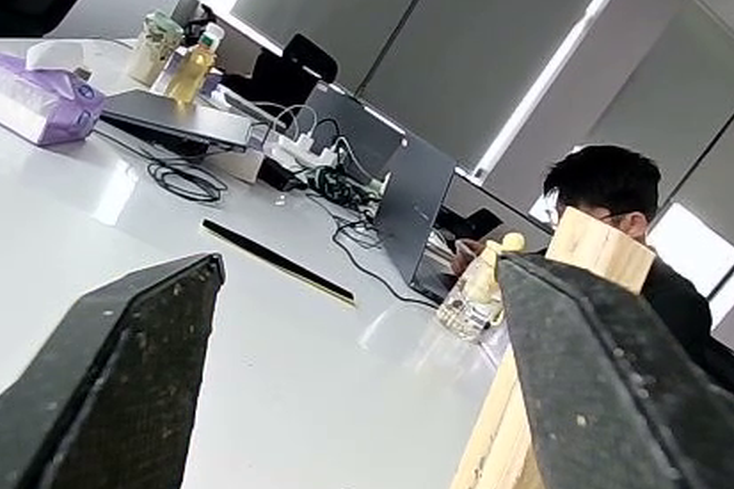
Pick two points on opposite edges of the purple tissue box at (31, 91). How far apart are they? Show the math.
Physical size ~ 6.9 cm
Edge pixels: (13, 130), (43, 69)
Size in the image = sqrt((43 - 13)**2 + (130 - 69)**2) = 68 px
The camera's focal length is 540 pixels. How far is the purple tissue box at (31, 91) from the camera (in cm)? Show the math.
Depth = focal length * physical size / size in the image = 540 * 6.9 / 68 = 54.8 cm
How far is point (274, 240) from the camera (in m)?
0.740
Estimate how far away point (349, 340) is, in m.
0.584
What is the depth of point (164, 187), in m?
0.664
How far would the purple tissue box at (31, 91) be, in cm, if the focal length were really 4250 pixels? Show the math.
Depth = focal length * physical size / size in the image = 4250 * 6.9 / 68 = 431.2 cm
